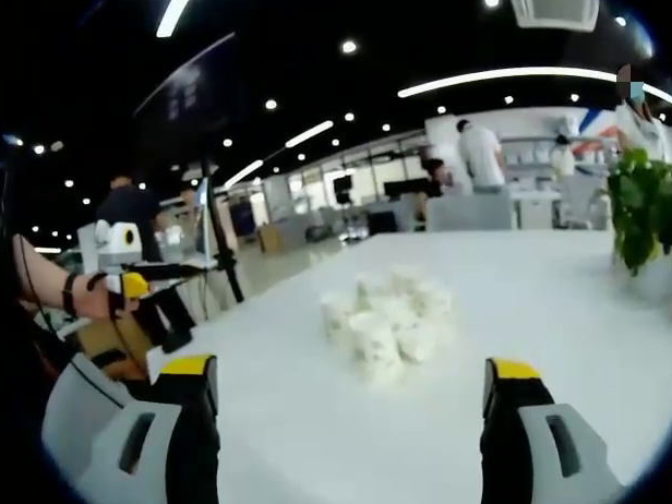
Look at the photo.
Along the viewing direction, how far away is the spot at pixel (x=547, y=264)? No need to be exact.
about 43 centimetres
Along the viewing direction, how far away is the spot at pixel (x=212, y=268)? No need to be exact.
about 60 centimetres
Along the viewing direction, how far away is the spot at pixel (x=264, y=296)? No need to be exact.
about 70 centimetres
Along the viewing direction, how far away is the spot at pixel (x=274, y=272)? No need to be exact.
about 404 centimetres
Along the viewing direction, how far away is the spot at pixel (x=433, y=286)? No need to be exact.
about 34 centimetres
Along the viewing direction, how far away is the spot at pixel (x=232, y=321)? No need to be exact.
about 56 centimetres
